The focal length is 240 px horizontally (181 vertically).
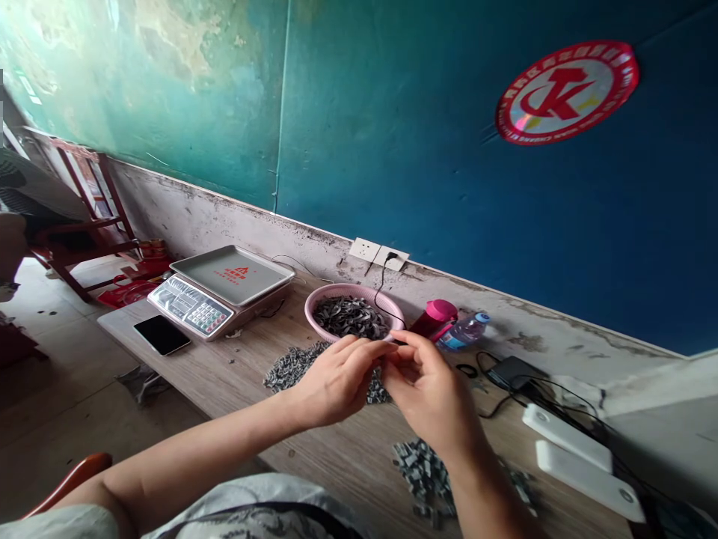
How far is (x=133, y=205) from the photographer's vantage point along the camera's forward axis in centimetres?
128.1

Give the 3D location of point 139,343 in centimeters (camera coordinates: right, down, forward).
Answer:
(-56.4, 25.5, 51.8)

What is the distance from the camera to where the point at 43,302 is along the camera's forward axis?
1269 millimetres

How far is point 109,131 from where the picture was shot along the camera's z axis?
0.878m

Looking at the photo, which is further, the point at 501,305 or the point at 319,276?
the point at 319,276

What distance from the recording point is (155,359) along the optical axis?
502 mm

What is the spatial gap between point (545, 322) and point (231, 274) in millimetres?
900

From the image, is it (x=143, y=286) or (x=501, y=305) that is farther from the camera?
(x=143, y=286)

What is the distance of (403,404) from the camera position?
213 mm

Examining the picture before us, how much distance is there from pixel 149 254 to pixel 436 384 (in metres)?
1.986

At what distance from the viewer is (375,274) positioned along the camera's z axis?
828 mm

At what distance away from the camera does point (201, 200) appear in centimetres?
97.0

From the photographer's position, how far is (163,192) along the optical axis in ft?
3.422

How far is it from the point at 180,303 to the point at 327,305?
434 millimetres

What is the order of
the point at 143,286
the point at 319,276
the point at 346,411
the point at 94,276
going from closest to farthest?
the point at 346,411, the point at 319,276, the point at 143,286, the point at 94,276

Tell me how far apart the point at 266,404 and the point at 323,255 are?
0.686 meters

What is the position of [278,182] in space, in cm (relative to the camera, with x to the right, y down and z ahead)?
(-26.5, -37.9, 73.2)

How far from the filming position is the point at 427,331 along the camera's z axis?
77.2cm

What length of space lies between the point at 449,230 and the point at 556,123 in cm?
28.5

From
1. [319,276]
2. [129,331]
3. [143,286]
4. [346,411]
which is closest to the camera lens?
[346,411]

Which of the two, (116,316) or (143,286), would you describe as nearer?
(116,316)

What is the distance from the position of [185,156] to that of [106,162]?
593 mm

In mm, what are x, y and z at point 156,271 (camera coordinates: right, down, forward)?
(-1403, 18, 1419)
